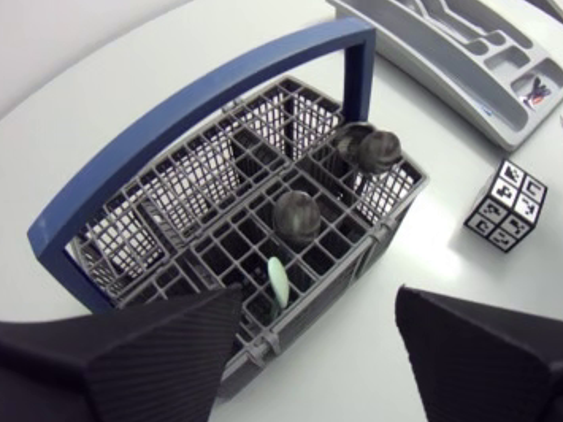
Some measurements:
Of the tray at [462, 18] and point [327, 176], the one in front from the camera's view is point [327, 176].
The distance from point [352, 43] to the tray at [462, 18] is 20.1 inches.
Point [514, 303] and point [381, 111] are 10.9 inches apart.
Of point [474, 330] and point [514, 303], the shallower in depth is point [474, 330].
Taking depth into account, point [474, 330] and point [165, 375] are 2.4 inches apart.
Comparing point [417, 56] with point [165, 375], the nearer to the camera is point [165, 375].
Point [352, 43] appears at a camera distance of 6.9 inches.
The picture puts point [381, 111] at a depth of 16.8 inches.
